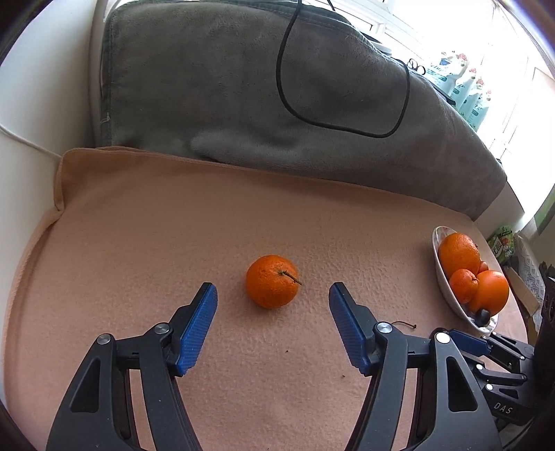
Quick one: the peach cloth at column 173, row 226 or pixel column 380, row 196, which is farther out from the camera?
Pixel column 380, row 196 is further away.
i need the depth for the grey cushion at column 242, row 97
It's 17.8 cm away.
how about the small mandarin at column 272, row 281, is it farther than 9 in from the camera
no
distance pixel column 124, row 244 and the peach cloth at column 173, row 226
Roughly 4.7 cm in a straight line.
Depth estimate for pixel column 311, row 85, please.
Maybe 16.6 cm.
